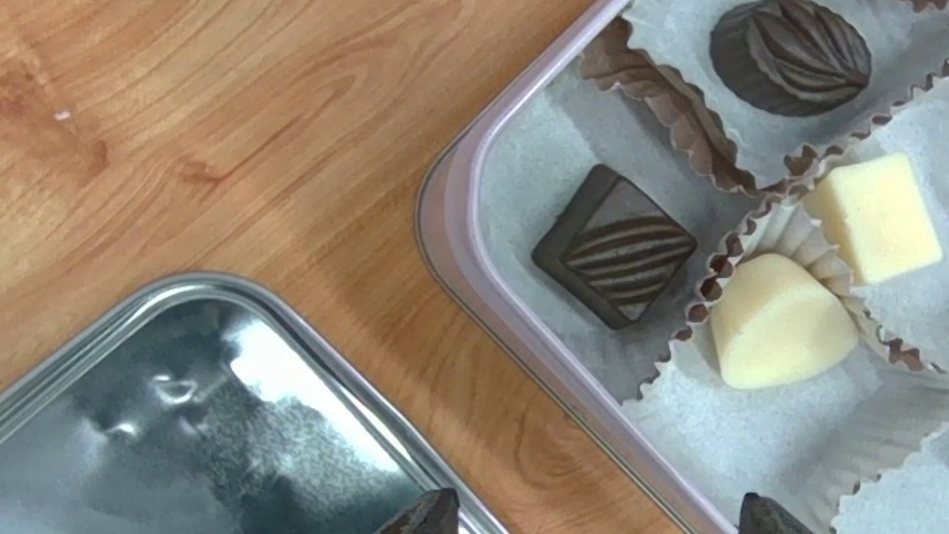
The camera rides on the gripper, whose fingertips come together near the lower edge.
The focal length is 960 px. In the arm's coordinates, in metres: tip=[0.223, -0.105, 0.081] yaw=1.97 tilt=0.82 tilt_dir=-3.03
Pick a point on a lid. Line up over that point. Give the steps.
Lid: at (89, 524)
Where the gripper would land: (506, 451)
Error right in the picture ~ -0.088 m
Error up in the picture ~ -0.012 m
Picture right, in the arm's axes = (cos(yaw), sin(yaw)) = (cos(1.97), sin(1.97)) = (-0.389, 0.921)
Picture up, in the arm's axes = (-sin(yaw), cos(yaw)) = (-0.921, -0.389)
Move = error right * picture right + error up * picture up = -0.088 * (-0.389, 0.921) + (-0.012) * (-0.921, -0.389) = (0.045, -0.076) m
Goal = tip + move = (0.223, -0.105) + (0.045, -0.076) = (0.268, -0.181) m
Distance to move = sqrt(0.045**2 + (-0.076)**2) = 0.088 m
Lined up to begin with (within 0.02 m)? 0.088 >= 0.02, so no
